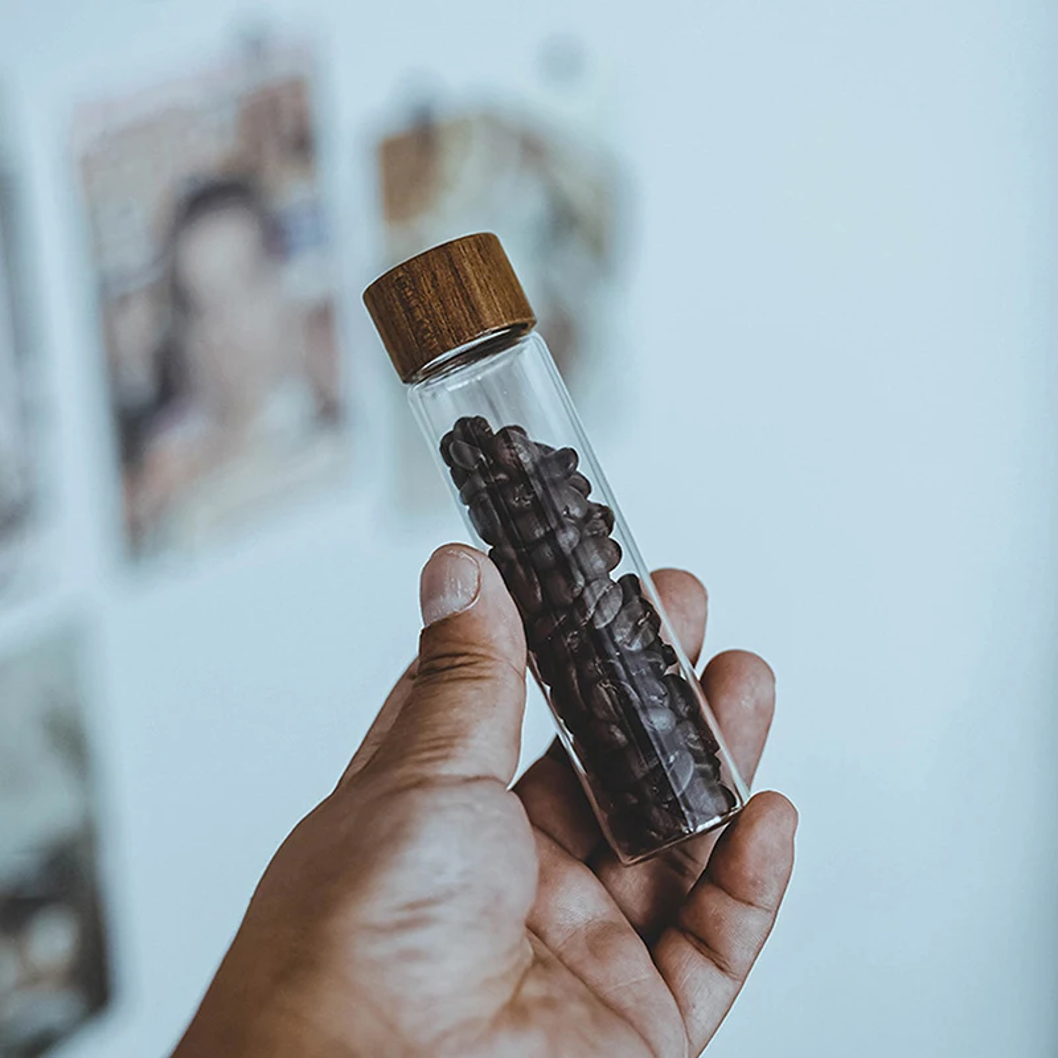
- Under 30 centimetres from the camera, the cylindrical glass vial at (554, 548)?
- No
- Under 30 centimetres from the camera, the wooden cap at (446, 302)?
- No
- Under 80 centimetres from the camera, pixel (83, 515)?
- Yes
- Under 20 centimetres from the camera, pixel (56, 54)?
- No
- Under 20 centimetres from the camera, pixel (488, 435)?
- No
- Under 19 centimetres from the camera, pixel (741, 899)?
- No
